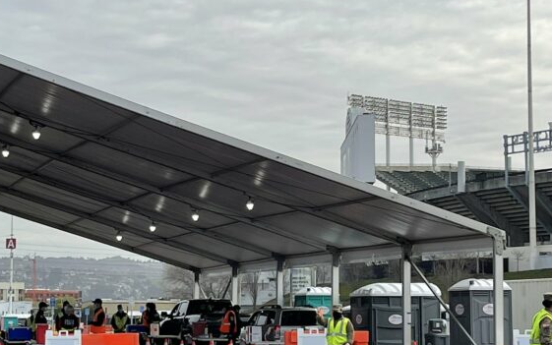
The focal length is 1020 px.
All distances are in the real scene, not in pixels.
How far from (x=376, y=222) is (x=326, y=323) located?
2.93m

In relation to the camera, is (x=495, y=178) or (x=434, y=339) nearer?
(x=434, y=339)

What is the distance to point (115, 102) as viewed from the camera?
60.8 feet

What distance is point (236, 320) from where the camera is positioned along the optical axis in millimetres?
29253

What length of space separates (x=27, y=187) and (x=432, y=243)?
48.3 feet

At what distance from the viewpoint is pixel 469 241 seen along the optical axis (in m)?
22.7

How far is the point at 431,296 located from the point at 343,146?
7.64 meters

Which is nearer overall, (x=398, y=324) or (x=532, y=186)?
(x=398, y=324)

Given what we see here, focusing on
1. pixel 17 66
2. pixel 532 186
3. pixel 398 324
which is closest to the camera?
pixel 17 66

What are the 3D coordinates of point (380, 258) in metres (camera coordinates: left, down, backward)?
(-2.78, 2.31, -27.20)

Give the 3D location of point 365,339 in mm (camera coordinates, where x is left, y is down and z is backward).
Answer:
(-2138, 3995, -24371)

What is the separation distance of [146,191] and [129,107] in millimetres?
9783

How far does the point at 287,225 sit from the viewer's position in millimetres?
28041

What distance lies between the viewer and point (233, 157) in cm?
2116

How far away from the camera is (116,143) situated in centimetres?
2279

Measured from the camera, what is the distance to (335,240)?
1115 inches

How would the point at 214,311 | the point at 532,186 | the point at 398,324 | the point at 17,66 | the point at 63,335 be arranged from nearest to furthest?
1. the point at 17,66
2. the point at 63,335
3. the point at 398,324
4. the point at 214,311
5. the point at 532,186

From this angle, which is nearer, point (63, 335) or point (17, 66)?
point (17, 66)

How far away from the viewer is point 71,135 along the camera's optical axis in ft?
75.9

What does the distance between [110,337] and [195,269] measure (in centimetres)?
2034

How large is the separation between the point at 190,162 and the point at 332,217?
155 inches

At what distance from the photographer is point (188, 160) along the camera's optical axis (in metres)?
22.9

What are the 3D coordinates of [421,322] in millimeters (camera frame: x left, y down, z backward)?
(-4323, 4471, -30340)
